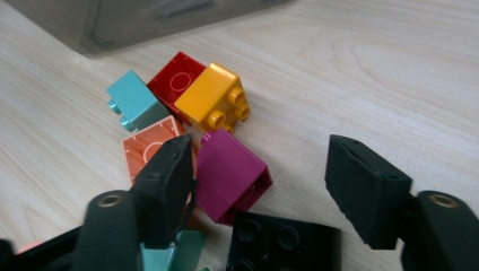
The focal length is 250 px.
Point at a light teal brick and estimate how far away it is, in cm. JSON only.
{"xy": [132, 102], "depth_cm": 13.2}
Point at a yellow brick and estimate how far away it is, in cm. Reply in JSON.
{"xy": [211, 95], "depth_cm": 12.3}
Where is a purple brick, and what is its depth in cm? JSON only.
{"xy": [231, 174], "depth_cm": 9.5}
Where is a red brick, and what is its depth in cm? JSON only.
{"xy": [175, 79], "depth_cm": 14.6}
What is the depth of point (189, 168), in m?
0.089
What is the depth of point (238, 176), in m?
0.098
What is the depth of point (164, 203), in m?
0.065
